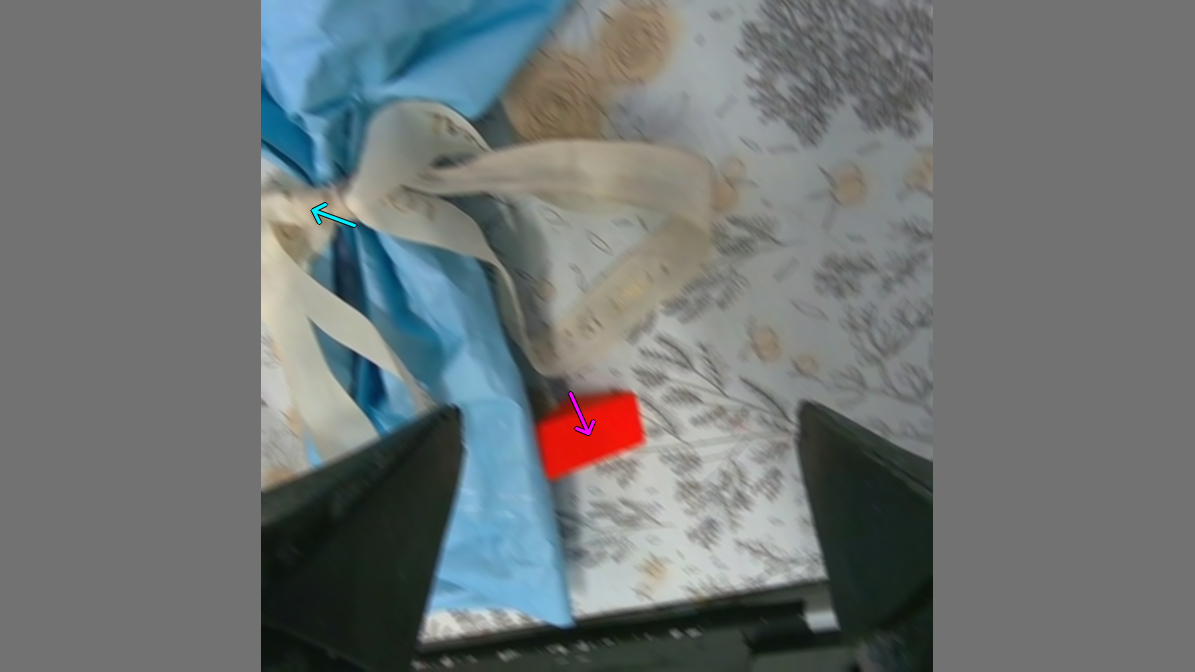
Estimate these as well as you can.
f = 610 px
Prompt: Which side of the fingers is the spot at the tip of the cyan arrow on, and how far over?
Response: About 106 millimeters left.

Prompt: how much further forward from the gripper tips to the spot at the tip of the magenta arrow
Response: About 59 millimeters, forward only.

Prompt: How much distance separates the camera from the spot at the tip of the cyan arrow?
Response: Roughly 201 millimeters from the viewpoint.

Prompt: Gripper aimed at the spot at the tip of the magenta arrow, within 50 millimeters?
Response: No.

